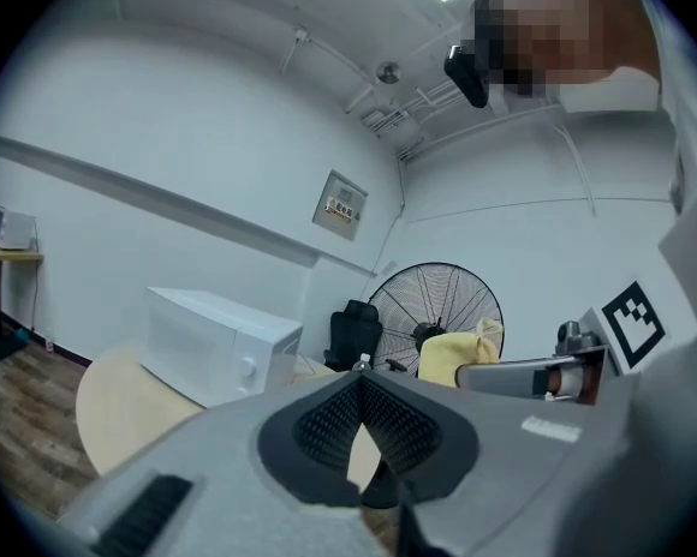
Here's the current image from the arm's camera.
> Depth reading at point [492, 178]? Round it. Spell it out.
one hundred twenty centimetres
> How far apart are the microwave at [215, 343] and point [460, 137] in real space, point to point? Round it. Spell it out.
two hundred fifty-four centimetres
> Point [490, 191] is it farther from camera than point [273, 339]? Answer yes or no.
yes
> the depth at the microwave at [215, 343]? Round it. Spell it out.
thirty-seven centimetres
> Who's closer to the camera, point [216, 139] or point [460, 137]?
point [216, 139]
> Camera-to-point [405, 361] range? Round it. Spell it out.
one hundred thirty-nine centimetres
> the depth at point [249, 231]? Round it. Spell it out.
one hundred thirty-two centimetres
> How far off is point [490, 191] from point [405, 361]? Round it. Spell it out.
one hundred sixty-three centimetres
